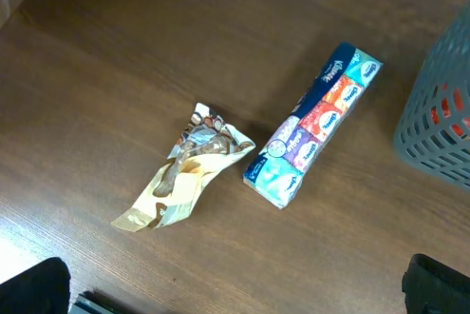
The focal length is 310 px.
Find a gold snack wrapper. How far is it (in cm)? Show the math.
Pixel: (213, 146)
Edge pixels: (152, 227), (227, 124)
Size in pixels = √((227 − 152)² + (227 − 124)²) = 127 px
Real size ≈ 17.5 cm
Depth = focal length × real size ÷ size in pixels = 310 × 17.5 ÷ 127 = 42.7 cm
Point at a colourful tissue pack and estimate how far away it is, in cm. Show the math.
Pixel: (273, 174)
Edge pixels: (293, 110), (331, 136)
Size in pixels = √((331 − 293)² + (136 − 110)²) = 46 px
Real size ≈ 6.6 cm
Depth = focal length × real size ÷ size in pixels = 310 × 6.6 ÷ 46 = 44.5 cm
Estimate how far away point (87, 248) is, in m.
0.447
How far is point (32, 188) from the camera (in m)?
0.462
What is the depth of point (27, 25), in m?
0.520
